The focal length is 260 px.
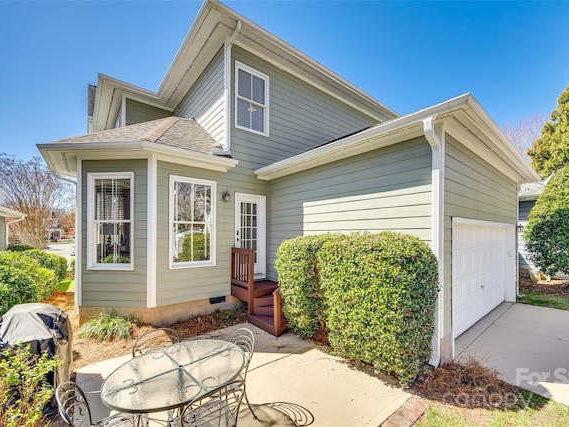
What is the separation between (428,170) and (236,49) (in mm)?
5527

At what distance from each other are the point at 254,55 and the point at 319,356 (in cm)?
705

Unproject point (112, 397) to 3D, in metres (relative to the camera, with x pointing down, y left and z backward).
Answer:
(1.43, 1.33, -2.09)

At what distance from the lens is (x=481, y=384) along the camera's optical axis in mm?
3129

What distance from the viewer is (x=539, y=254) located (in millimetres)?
8088

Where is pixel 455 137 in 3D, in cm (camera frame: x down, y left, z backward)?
(-120, -270, -391)

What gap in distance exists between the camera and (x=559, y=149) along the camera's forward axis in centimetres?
1133

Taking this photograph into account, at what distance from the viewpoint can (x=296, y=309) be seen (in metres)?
4.44

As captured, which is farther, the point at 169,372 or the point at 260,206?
the point at 260,206

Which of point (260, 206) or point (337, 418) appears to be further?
point (260, 206)

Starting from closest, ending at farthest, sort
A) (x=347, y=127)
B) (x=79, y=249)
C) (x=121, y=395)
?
(x=121, y=395), (x=79, y=249), (x=347, y=127)

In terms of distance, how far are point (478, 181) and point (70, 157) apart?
825 centimetres

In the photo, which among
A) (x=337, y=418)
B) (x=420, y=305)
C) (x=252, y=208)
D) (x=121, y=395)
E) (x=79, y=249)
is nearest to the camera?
(x=121, y=395)

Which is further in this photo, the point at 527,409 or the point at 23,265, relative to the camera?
the point at 23,265

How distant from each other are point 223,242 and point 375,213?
3.63m

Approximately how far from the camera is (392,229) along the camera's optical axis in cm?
412

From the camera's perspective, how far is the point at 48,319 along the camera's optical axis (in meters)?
3.16

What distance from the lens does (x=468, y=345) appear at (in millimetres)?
4201

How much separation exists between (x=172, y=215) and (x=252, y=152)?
8.35 ft

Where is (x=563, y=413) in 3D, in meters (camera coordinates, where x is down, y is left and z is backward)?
(2.14, -2.98, -2.59)

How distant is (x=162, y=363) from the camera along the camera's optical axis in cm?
265

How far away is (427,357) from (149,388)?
334cm

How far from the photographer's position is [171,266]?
5592 mm
